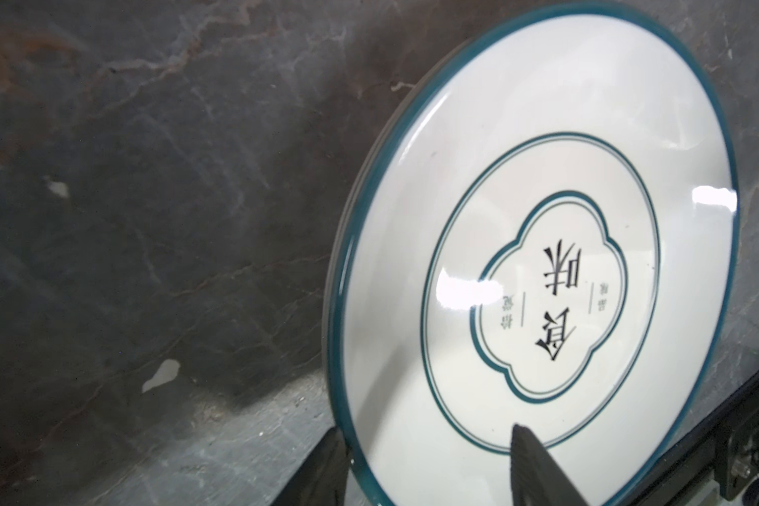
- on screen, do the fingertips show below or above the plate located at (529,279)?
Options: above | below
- below
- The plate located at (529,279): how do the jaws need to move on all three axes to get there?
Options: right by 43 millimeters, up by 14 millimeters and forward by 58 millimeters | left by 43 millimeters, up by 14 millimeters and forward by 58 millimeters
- right by 43 millimeters, up by 14 millimeters and forward by 58 millimeters
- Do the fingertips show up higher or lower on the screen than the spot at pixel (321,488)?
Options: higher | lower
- higher
